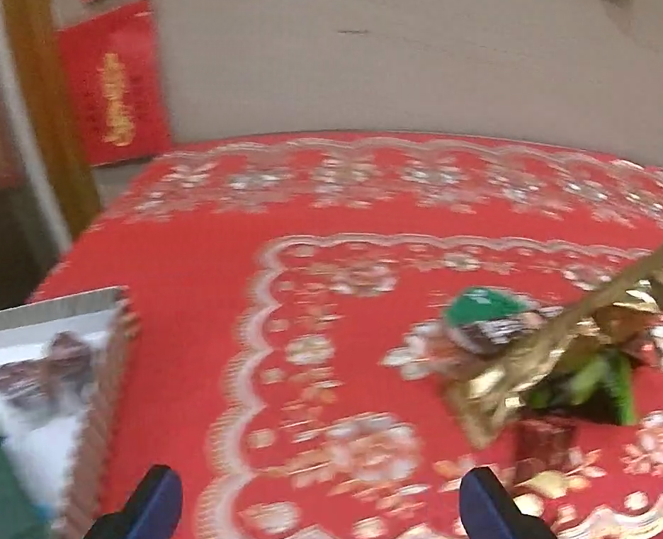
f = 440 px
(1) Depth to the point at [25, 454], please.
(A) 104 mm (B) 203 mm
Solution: (B)
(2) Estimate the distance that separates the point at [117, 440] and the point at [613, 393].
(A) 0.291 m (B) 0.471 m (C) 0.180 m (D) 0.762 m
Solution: (A)
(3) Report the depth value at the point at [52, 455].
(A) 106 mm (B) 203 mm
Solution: (B)
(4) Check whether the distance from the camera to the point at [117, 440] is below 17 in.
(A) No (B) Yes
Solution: (B)
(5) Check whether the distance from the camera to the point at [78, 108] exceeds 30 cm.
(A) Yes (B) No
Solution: (A)
